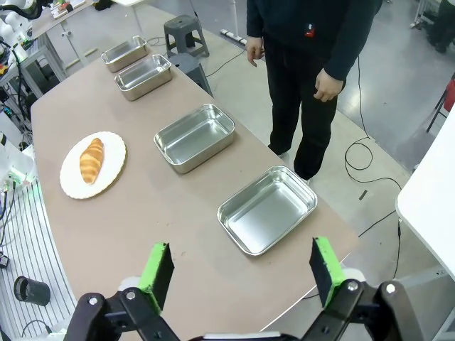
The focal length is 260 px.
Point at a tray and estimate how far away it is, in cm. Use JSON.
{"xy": [268, 209], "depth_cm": 55.3}
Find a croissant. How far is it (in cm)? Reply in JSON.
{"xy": [89, 160], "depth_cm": 62.4}
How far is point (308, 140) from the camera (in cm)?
121.8
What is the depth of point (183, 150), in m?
0.656
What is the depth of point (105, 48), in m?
2.812
